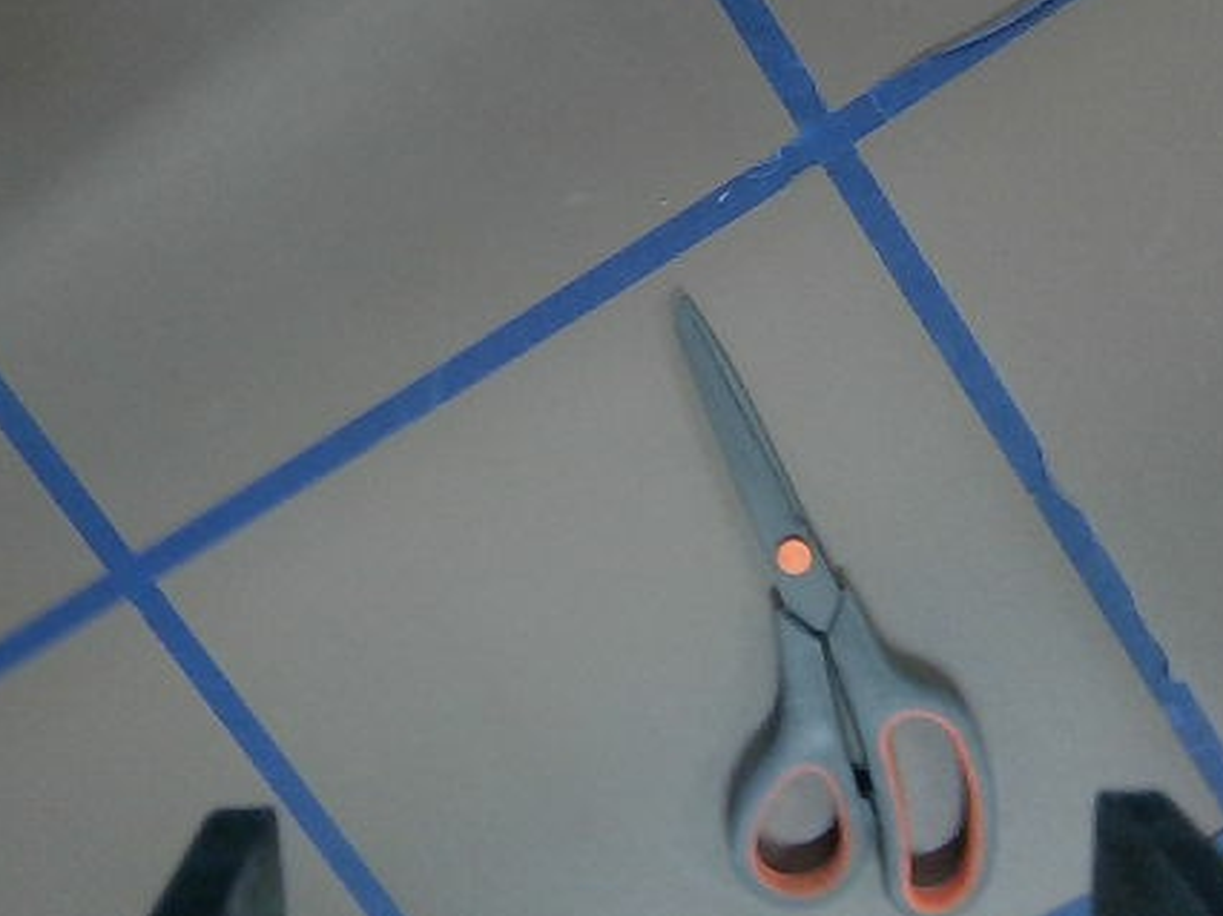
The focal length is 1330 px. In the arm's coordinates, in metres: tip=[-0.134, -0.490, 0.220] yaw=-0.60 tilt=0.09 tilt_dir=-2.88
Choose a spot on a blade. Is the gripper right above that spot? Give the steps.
Blade: at (762, 480)
Spot straight below the gripper: (671, 418)
Offset right in the picture ≈ 0.025 m
Offset up in the picture ≈ -0.018 m
Picture right, in the arm's axes = (cos(yaw), sin(yaw)) = (cos(-0.60), sin(-0.60)) = (0.825, -0.565)
Picture up, in the arm's axes = (-sin(yaw), cos(yaw)) = (0.565, 0.825)
Move = offset right · picture right + offset up · picture up = 0.025 · (0.825, -0.565) + (-0.018) · (0.565, 0.825) = (0.010, -0.029) m
Target = tip + move = (-0.134, -0.490) + (0.010, -0.029) = (-0.124, -0.519) m
Distance to move = √(0.010² + (-0.029)²) = 0.031 m
Lined up (within 0.02 m)? 0.031 ≥ 0.02, so no
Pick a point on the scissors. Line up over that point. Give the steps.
Scissors: at (865, 753)
Spot straight below the gripper: (671, 418)
Offset right in the picture ≈ 0.054 m
Offset up in the picture ≈ -0.096 m
Picture right, in the arm's axes = (cos(yaw), sin(yaw)) = (cos(-0.60), sin(-0.60)) = (0.825, -0.565)
Picture up, in the arm's axes = (-sin(yaw), cos(yaw)) = (0.565, 0.825)
Move = offset right · picture right + offset up · picture up = 0.054 · (0.825, -0.565) + (-0.096) · (0.565, 0.825) = (-0.010, -0.110) m
Target = tip + move = (-0.134, -0.490) + (-0.010, -0.110) = (-0.144, -0.600) m
Distance to move = √((-0.010)² + (-0.110)²) = 0.110 m
Lined up before moving (within 0.02 m)? 0.110 ≥ 0.02, so no
